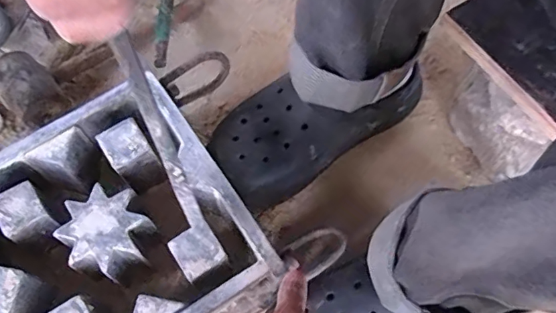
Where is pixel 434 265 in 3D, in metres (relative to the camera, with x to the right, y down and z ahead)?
(0.093, 0.066, 0.293)

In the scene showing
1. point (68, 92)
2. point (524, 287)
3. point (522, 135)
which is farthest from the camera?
point (68, 92)

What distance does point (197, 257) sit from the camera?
39.7 cm

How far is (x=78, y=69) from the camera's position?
60.4cm

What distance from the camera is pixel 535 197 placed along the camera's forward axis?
194mm

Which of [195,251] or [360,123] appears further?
[360,123]

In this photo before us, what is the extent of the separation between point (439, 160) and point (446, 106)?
7.2 centimetres

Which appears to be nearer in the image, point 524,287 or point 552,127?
point 524,287

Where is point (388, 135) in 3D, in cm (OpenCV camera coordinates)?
(13.1, -2.4, 59.4)

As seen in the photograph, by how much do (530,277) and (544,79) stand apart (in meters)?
0.293

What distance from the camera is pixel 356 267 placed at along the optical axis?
1.486 ft

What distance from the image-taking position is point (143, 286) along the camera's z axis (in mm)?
467

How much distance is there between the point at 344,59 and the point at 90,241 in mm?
263

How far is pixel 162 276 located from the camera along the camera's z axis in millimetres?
472

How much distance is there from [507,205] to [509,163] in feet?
1.140

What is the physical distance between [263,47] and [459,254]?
0.457 meters

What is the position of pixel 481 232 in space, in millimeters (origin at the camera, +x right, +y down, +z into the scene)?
(96, 36, 234)

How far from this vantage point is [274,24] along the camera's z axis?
2.227ft

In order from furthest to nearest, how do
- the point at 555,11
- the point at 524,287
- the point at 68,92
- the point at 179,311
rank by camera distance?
the point at 68,92, the point at 555,11, the point at 179,311, the point at 524,287

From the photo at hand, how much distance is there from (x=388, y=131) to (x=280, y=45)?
0.186m

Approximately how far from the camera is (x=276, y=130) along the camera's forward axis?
51.1 cm

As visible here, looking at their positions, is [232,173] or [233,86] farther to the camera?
[233,86]

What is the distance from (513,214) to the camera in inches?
8.28
